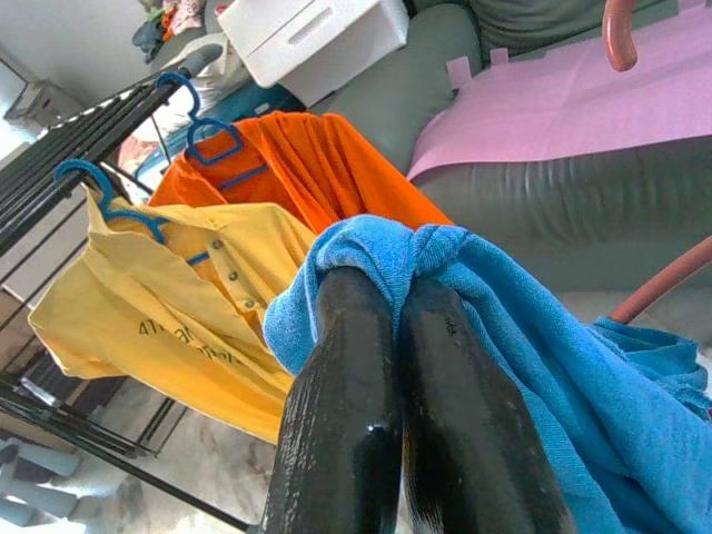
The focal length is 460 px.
Find the real distance, not the image one, between pixel 86,444 and pixel 462,210. Answer in cm. Round it. Number only. Answer: 90
Find the real distance, not the image one, between pixel 424,125 and pixel 658,372. Answer in cm. Round it. Number only. Answer: 81
Find the real distance, not the image one, between pixel 167,86 and pixel 441,412. Answer in cm. Round it. Number only. Answer: 67
If you measured from the camera, would pixel 658,372 or pixel 167,86 be closer? Answer: pixel 658,372
What's the camera depth reading for pixel 86,444 in cm? Round it. Number only. Answer: 92
